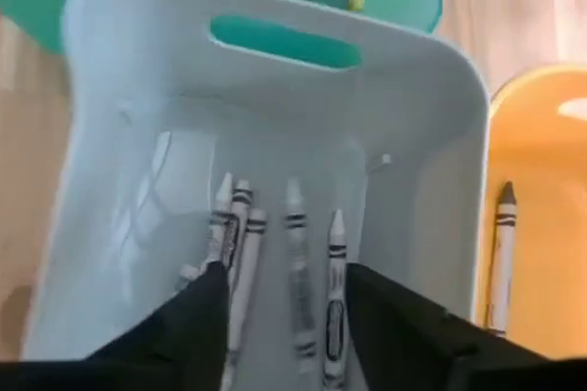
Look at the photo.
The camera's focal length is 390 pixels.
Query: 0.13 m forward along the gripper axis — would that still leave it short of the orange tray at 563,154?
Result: No
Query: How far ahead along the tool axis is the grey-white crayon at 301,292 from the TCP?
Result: Around 0.07 m
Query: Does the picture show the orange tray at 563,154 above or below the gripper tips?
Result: Above
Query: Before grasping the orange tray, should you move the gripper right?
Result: Yes
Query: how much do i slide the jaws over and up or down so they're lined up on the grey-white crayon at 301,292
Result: Right 0.01 m, down 0.05 m
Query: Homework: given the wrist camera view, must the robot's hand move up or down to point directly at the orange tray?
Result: Up
